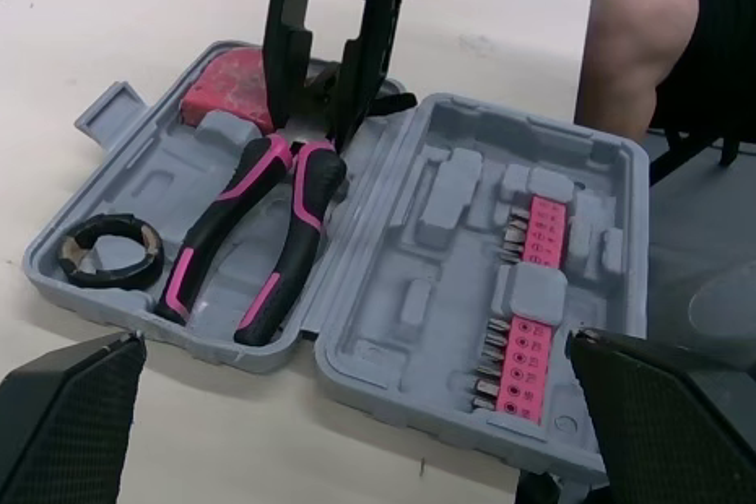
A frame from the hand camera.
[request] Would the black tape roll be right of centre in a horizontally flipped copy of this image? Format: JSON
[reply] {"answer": "yes"}
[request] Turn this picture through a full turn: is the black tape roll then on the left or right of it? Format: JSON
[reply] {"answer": "left"}
